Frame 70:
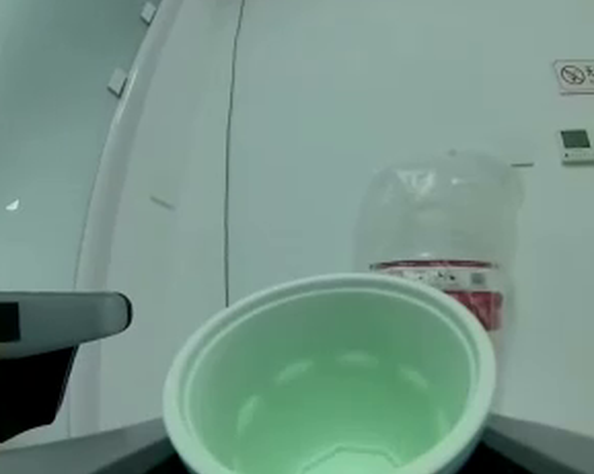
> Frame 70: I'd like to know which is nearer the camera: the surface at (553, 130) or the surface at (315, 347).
the surface at (315, 347)
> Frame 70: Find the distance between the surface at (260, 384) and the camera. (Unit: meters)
about 0.082 metres
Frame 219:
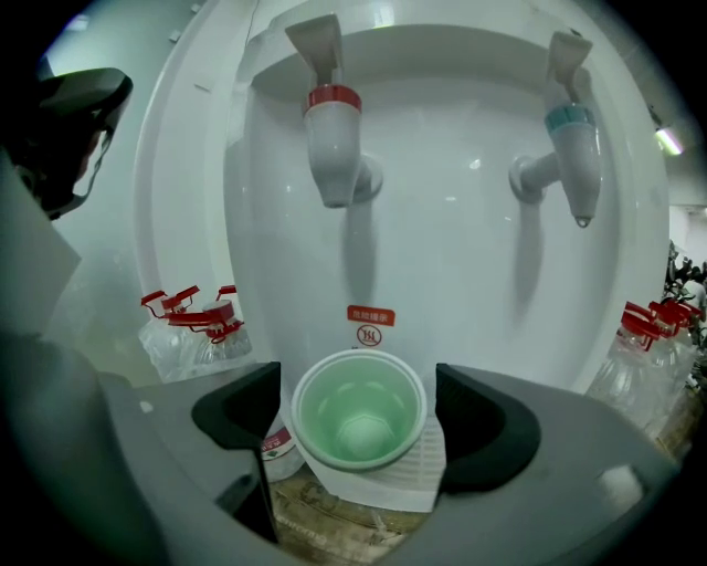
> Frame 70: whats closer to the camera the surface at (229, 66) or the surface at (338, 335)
the surface at (338, 335)
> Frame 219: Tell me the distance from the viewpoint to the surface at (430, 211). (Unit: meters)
about 0.089 metres
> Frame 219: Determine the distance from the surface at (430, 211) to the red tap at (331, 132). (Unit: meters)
about 0.069 metres
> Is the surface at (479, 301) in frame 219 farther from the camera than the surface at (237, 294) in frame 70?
nope
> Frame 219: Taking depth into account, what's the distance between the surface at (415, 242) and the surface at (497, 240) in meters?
about 0.051 metres
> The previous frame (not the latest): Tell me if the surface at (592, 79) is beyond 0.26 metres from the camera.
yep
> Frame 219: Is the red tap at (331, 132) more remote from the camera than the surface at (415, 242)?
nope
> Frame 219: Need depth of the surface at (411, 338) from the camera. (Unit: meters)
about 0.113 metres
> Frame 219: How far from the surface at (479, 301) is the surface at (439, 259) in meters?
about 0.039 metres
